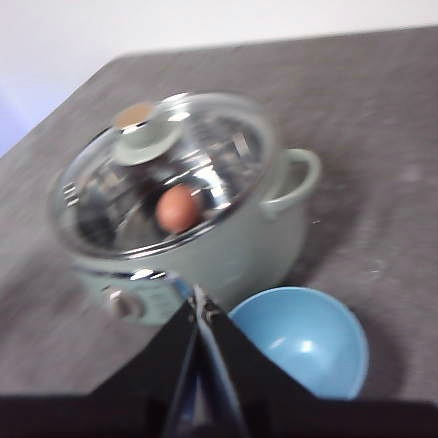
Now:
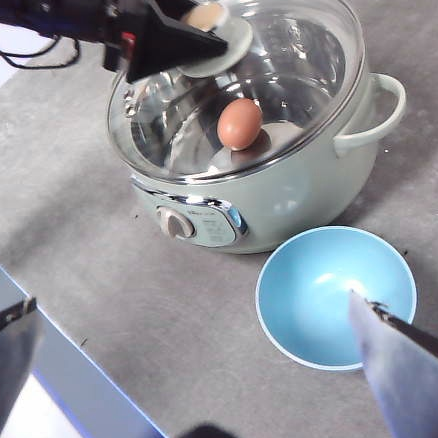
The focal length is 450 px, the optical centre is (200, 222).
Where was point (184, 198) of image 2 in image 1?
[129, 275]
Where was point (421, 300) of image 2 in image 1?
[373, 352]
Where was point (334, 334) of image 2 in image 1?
hidden
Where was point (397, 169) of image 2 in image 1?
[328, 236]
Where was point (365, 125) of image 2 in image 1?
[289, 192]
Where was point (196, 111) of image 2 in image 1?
[139, 203]
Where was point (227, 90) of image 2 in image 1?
[166, 182]
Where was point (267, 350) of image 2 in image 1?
hidden
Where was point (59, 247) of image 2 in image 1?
[4, 355]
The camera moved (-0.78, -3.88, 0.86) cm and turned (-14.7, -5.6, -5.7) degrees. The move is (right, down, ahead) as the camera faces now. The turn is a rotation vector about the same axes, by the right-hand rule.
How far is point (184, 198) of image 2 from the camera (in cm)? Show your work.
Match in image 1: (129, 275)
Lens distortion: small
Corrected for the turn = (129, 275) rotated by (14.7, 5.6, 5.7) degrees = (174, 154)
Shift in y = 154 − 198 = -44 px
Pixels from centre = 154 − 222 = -68 px
Depth = (focal length × move down − pixels from centre × move ahead) / shift = (450 × (-3.88) − (-68) × 0.86) / (-44) = (-1746 − (-58.48)) / (-44) = -1687.52 / (-44) = 38.4 cm
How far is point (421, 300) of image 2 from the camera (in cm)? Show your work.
Match in image 1: (373, 352)
Lens distortion: small
Corrected for the turn = (373, 352) rotated by (14.7, 5.6, 5.7) degrees = (408, 254)
Shift in y = 254 − 300 = -46 px
Pixels from centre = 254 − 222 = 32 px
Depth = (focal length × move down − pixels from centre × move ahead) / shift = (450 × (-3.88) − 32 × 0.86) / (-46) = (-1746 − 27.52) / (-46) = -1773.52 / (-46) = 38.6 cm
